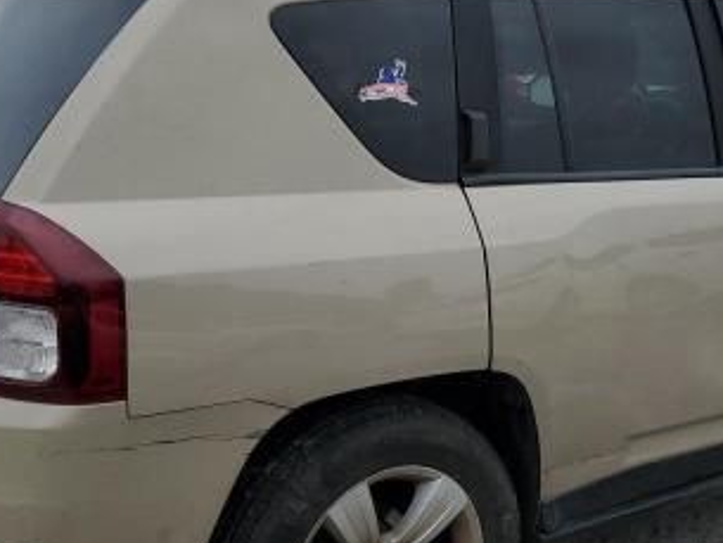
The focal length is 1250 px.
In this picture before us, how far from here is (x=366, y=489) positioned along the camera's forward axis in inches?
107

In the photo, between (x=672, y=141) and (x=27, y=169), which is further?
(x=672, y=141)

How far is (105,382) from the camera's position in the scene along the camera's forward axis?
2390 millimetres

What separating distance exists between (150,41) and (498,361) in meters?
1.02

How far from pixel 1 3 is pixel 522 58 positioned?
4.16ft

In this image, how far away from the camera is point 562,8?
124 inches

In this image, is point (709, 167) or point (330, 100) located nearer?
point (330, 100)

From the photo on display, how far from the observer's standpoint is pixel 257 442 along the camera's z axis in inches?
101

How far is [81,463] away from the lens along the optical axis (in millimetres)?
2408

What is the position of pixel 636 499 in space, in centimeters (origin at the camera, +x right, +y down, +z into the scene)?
(73, 60, 324)

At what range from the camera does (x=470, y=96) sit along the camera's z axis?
9.60ft

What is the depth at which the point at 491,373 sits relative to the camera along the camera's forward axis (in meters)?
2.86

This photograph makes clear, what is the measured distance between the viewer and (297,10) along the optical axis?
2738 millimetres

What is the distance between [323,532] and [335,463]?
198 millimetres

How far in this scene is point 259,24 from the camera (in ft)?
8.82

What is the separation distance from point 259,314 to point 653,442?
4.10 feet

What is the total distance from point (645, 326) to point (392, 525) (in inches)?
31.9

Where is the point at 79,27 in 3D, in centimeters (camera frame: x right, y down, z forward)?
(-60, -52, 274)

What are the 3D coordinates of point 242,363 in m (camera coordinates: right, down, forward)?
(-0.23, 0.18, 2.50)

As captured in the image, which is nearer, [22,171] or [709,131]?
[22,171]

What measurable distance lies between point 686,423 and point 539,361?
24.3 inches
